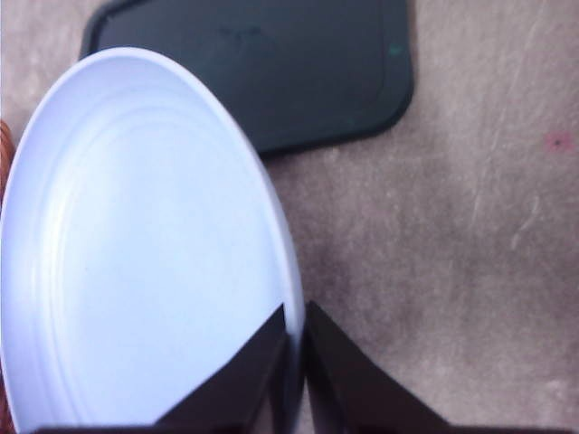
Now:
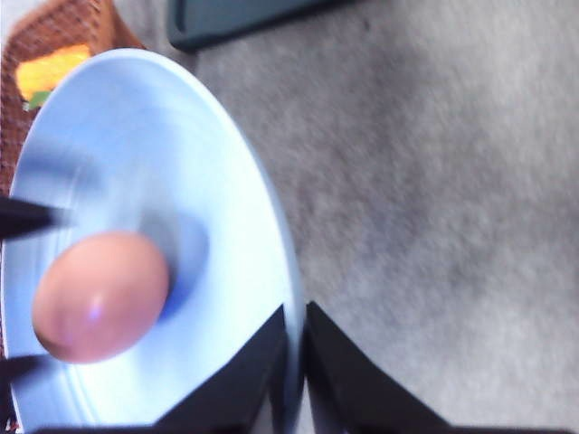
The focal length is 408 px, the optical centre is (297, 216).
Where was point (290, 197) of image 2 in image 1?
hidden
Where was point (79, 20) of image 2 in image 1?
out of view
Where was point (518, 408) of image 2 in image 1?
out of view
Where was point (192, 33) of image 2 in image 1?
hidden
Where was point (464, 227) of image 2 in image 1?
hidden
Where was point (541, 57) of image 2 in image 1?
[365, 227]
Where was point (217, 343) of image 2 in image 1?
out of view
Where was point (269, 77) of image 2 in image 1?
hidden
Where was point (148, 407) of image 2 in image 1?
out of view
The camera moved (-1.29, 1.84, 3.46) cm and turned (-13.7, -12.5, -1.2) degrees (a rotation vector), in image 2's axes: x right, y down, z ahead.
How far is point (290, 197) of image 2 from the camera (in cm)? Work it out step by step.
In image 1: hidden, so can't triangulate
Estimated depth ≈ 22.2 cm
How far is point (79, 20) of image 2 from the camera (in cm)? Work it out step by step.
In image 1: out of view, so can't triangulate
Estimated depth ≈ 30.6 cm
